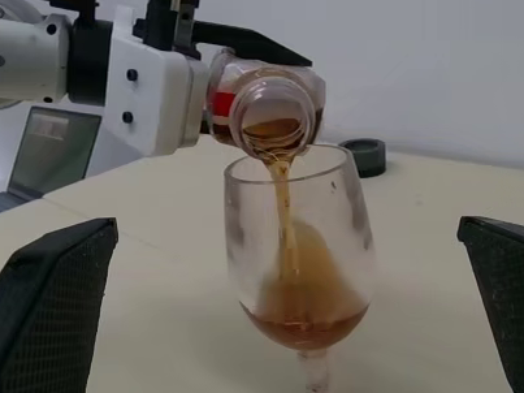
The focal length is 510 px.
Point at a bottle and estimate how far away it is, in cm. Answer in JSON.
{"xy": [264, 107], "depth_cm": 22.9}
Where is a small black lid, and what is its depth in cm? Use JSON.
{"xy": [368, 150], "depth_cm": 66.7}
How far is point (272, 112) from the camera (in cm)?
23.1
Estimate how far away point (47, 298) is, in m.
0.068
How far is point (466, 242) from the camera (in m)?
0.100
